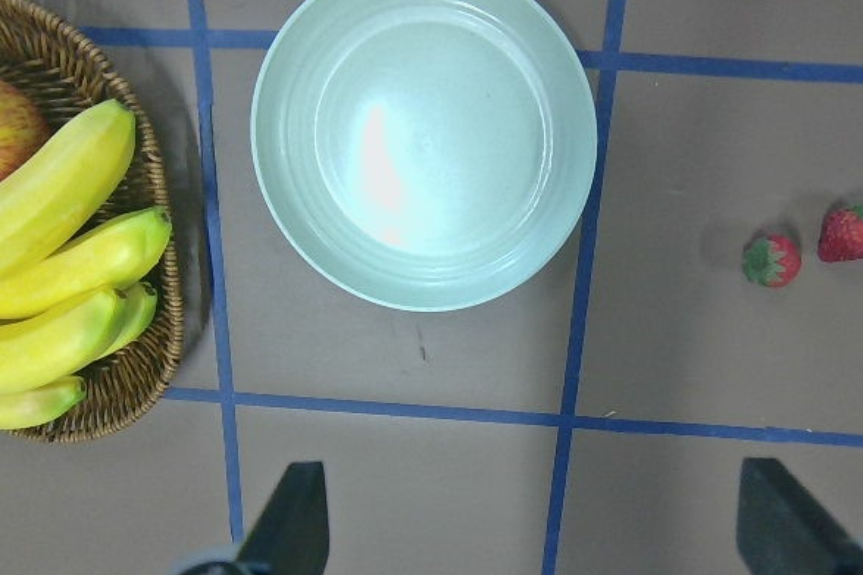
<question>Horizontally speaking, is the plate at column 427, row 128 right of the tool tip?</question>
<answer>No.</answer>
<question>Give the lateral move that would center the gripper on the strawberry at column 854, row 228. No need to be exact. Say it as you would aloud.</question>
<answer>Right twenty centimetres.</answer>
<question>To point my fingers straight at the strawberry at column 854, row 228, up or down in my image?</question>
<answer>Up.</answer>
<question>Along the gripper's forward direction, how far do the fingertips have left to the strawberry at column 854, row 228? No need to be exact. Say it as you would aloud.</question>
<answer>Twenty-five centimetres.</answer>
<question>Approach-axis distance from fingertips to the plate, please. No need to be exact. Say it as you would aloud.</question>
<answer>Twenty-seven centimetres.</answer>
